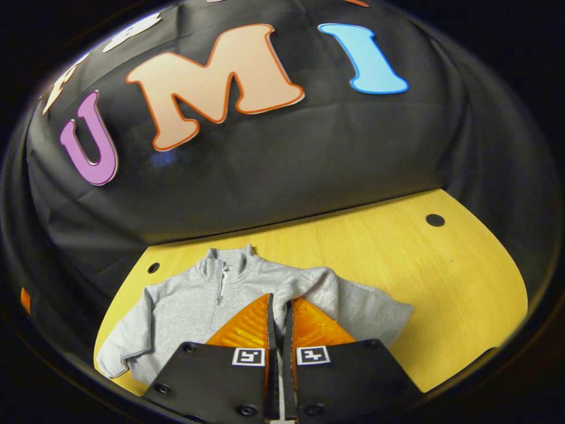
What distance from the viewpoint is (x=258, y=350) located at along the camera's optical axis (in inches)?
2.41

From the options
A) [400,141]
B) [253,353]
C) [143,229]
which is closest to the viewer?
[253,353]

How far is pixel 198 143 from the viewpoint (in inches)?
15.49

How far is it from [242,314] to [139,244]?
72.7cm

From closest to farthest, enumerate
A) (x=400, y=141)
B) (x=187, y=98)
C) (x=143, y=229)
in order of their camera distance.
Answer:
(x=187, y=98) → (x=400, y=141) → (x=143, y=229)

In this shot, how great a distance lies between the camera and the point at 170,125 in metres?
0.347

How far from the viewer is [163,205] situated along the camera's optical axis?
484 mm

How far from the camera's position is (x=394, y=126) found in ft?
1.202

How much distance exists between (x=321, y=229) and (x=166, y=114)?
1.686 feet

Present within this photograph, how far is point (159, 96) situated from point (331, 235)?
0.582m

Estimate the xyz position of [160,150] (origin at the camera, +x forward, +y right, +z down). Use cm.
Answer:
(38.1, -30.5, -17.8)

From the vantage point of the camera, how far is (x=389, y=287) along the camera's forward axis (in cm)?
28.0

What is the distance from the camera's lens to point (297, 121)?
38.1cm

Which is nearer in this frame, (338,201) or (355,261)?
(355,261)

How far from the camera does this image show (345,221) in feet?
1.594

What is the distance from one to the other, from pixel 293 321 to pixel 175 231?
58.4 cm

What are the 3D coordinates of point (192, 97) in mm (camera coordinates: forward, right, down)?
(315, -200, -294)

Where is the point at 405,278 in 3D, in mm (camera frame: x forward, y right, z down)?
(280, 233, 139)

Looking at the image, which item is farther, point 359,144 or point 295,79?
point 359,144

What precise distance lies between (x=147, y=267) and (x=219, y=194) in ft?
1.428

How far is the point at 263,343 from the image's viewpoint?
0.071 meters

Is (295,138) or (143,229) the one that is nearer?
(295,138)

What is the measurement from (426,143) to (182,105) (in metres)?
0.629
